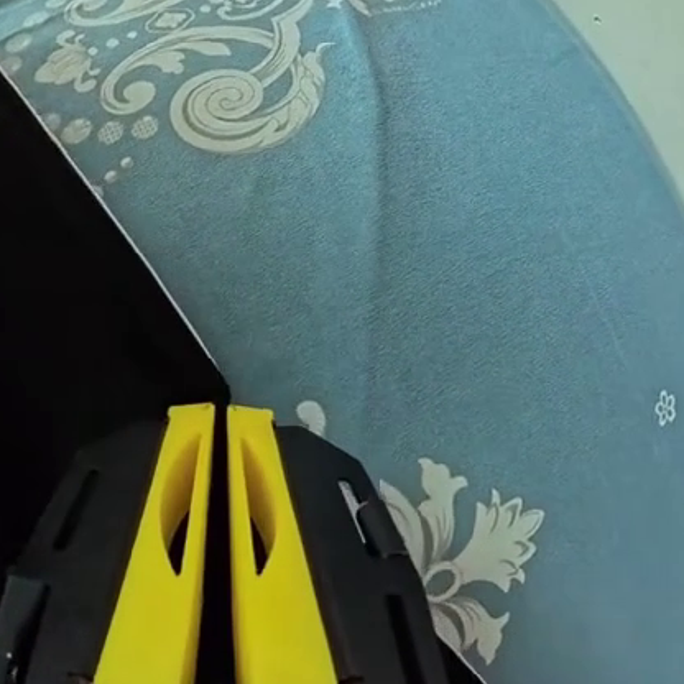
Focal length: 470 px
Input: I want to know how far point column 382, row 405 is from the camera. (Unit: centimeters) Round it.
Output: 27 centimeters
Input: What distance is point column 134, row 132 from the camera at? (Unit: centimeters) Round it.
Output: 27 centimeters
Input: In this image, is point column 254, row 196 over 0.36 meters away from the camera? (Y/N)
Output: N
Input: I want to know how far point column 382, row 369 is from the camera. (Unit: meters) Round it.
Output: 0.27 meters
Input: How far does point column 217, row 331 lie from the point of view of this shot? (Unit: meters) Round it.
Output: 0.25 meters
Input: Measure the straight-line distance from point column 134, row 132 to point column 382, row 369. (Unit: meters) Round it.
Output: 0.21 meters
